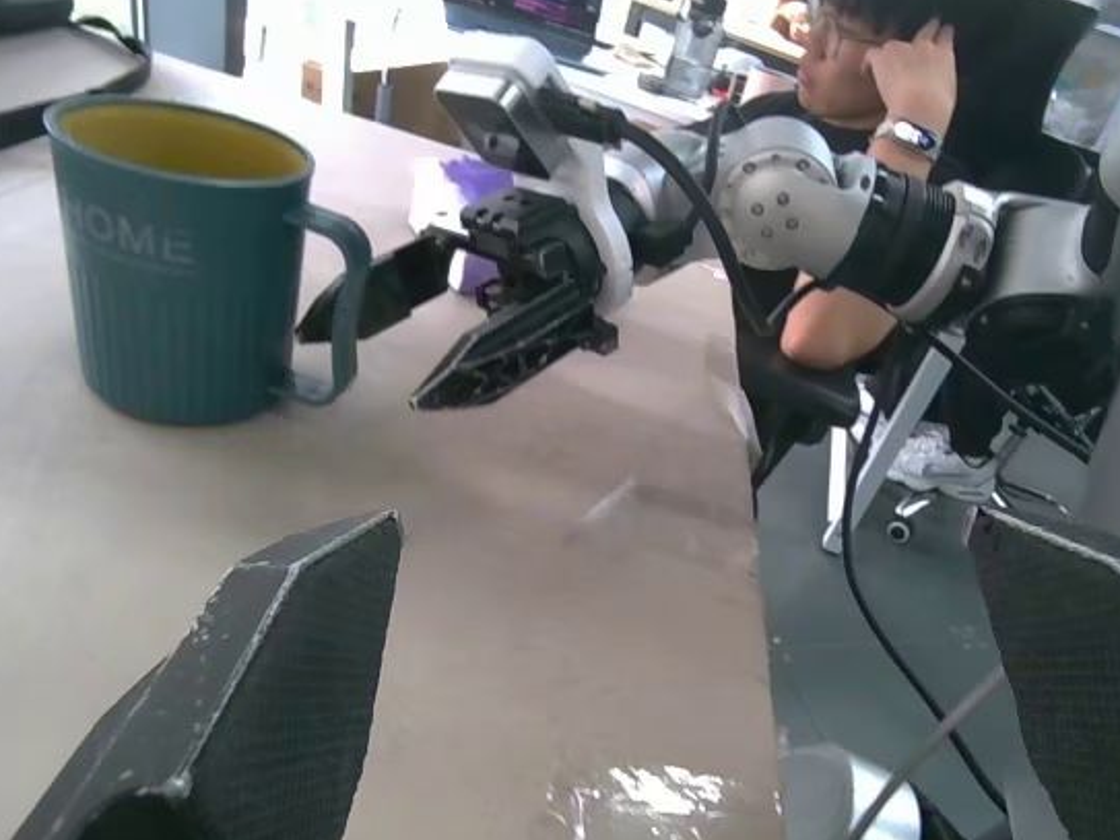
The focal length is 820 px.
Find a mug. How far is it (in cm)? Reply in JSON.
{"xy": [184, 201], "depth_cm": 25.7}
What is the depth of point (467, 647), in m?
0.26
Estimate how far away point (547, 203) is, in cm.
32.9
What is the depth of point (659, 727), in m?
0.26
